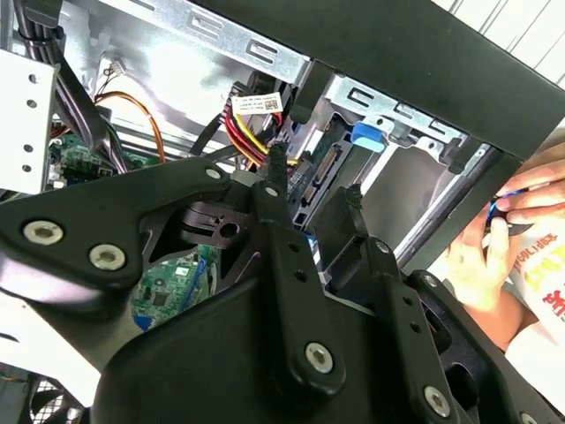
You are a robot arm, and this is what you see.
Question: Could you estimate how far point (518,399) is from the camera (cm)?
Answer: 8.1 cm

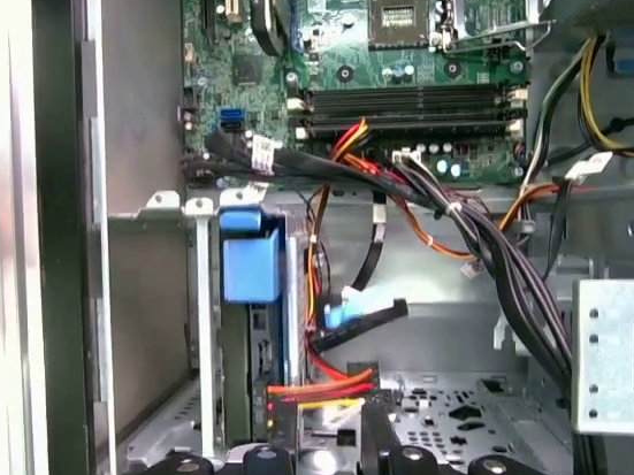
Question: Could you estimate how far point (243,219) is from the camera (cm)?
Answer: 18.9 cm

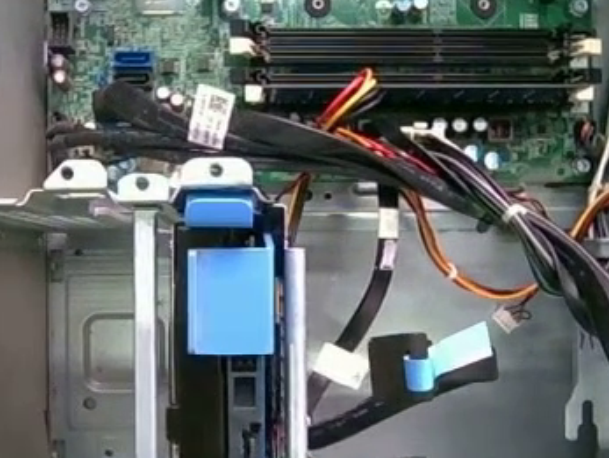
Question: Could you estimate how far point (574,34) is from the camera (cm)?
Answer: 31.9 cm

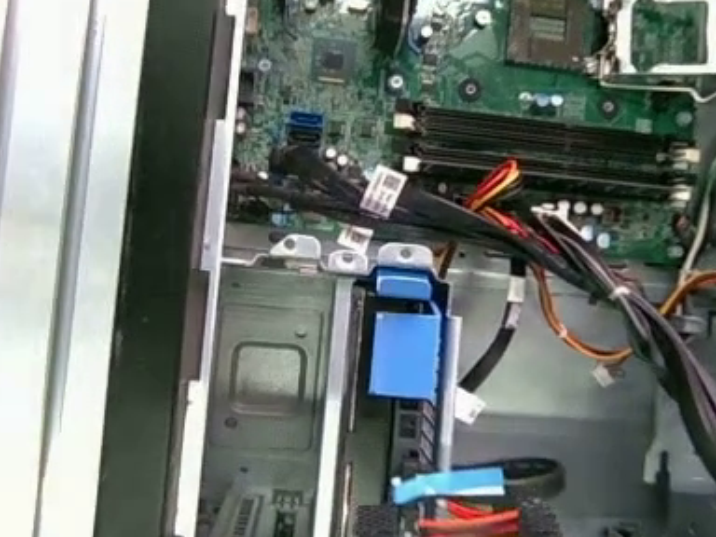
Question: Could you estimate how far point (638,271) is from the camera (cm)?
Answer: 38.7 cm

